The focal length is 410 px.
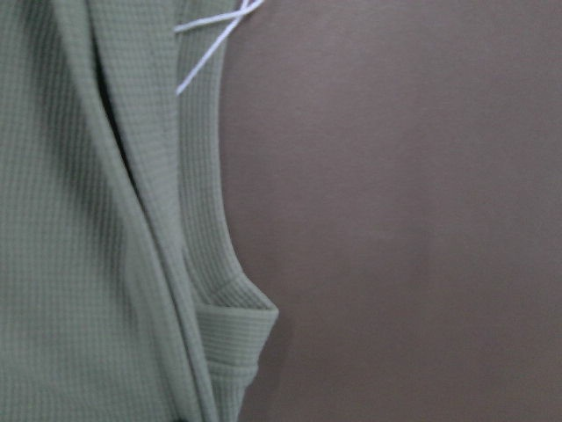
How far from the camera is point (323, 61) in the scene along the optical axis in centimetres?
15.1

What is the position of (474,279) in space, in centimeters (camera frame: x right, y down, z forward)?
(8.0, 2.9, 17.0)

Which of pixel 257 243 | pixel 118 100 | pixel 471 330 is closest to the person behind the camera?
pixel 118 100

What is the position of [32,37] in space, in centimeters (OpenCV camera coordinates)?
(-7.7, -5.3, 12.5)

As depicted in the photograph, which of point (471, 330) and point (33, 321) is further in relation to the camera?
point (471, 330)

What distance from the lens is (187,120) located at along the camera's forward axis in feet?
0.456

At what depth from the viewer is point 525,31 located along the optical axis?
17.2 centimetres

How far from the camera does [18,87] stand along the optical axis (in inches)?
4.91

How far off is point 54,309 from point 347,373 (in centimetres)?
10.7

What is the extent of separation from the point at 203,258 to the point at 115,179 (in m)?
0.038

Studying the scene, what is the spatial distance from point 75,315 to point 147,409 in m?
0.040

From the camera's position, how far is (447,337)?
167mm

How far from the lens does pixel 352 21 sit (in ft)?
0.501

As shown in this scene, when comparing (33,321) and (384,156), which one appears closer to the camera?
(33,321)

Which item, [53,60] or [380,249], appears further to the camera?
[380,249]

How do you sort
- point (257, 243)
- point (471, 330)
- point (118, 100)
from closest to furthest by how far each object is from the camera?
point (118, 100)
point (257, 243)
point (471, 330)

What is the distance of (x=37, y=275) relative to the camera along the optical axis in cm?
13.1

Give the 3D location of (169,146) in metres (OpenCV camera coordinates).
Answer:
(-0.037, -0.021, 0.134)

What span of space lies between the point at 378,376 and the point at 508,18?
157 mm

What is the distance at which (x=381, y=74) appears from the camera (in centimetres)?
15.6

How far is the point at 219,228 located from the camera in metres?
0.141

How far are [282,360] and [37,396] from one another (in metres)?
0.082

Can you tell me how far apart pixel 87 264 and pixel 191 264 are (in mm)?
34
